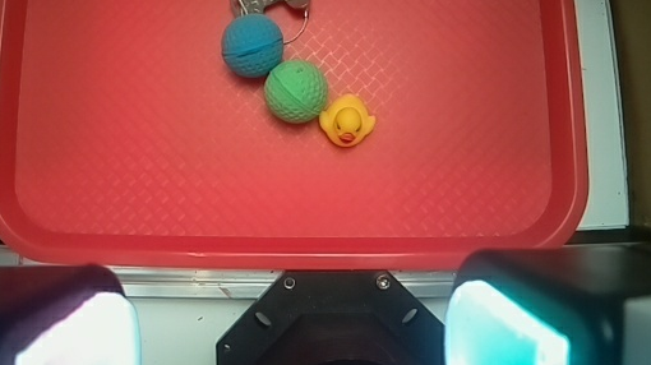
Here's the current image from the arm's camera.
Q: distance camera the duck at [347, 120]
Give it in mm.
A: approximately 260 millimeters
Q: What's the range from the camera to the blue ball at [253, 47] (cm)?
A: approximately 25.7 centimeters
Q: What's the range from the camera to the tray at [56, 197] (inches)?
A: approximately 11.3 inches
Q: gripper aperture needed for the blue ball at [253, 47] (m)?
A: approximately 0.037 meters
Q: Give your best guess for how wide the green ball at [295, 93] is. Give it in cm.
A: approximately 3.9 centimeters
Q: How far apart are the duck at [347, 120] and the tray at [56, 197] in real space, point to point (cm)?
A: approximately 20.4 centimeters
